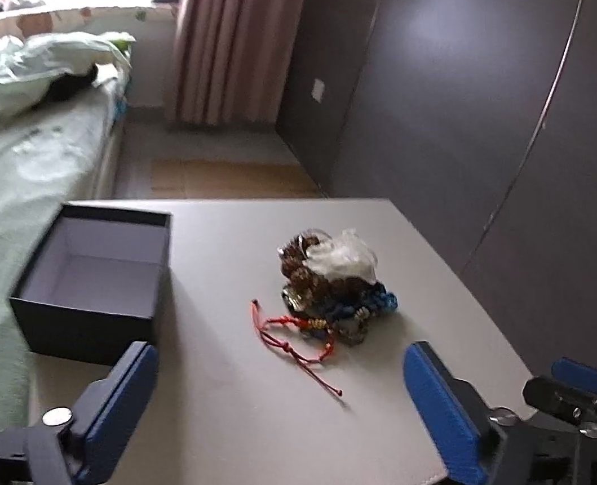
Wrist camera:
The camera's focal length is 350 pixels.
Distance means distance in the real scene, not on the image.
The segment joining point (152, 341) and point (53, 284) has a length of 11.9 centimeters.
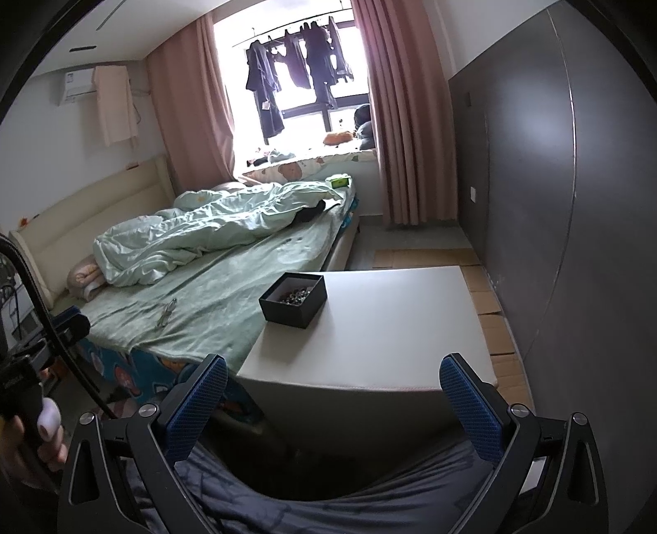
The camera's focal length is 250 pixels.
The segment joining point (337, 69) and point (483, 302) has a length of 219.4 centimeters.
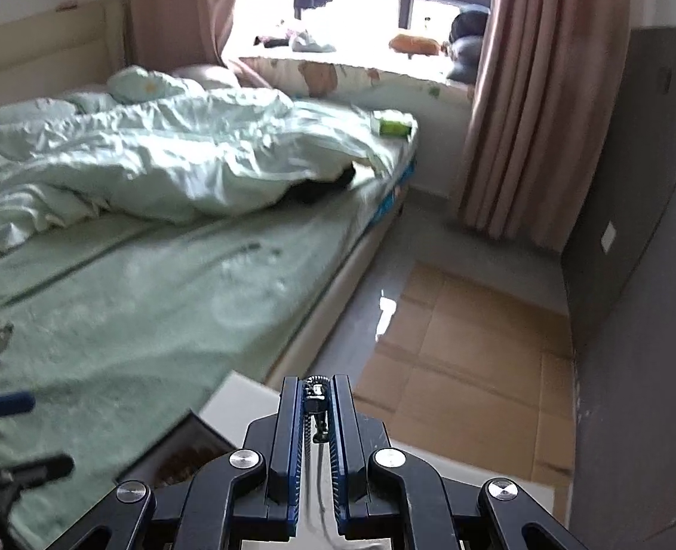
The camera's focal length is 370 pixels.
The segment joining point (281, 112) and point (346, 353) has a length of 80.0 centimeters.
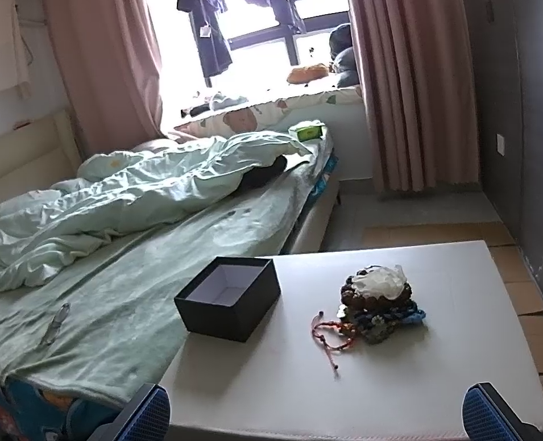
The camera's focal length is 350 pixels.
The segment joining point (57, 268) and point (209, 5) has a length of 206.6 centimeters.
